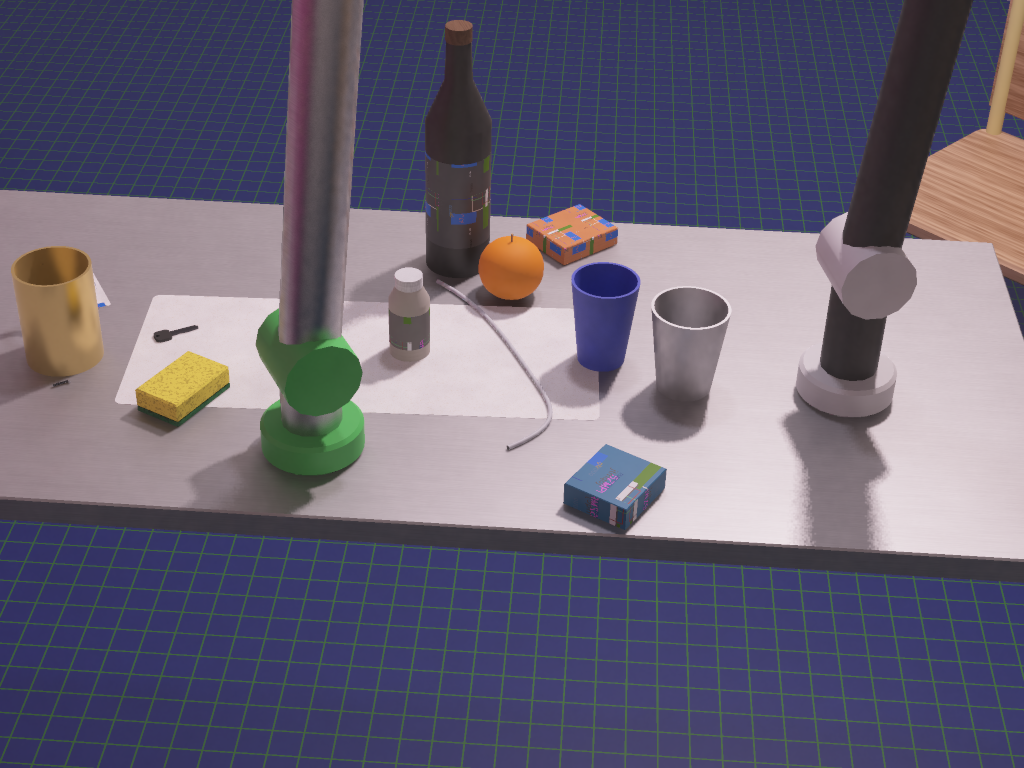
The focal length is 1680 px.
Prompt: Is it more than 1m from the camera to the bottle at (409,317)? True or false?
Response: true

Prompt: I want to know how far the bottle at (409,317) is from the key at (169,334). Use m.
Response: about 0.28m

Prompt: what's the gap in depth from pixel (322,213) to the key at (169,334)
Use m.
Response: about 0.33m

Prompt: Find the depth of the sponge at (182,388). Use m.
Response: about 1.73m

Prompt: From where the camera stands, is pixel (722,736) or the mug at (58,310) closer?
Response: the mug at (58,310)

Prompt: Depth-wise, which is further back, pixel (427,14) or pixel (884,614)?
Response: pixel (427,14)

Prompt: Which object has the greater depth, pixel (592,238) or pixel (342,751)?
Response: pixel (342,751)

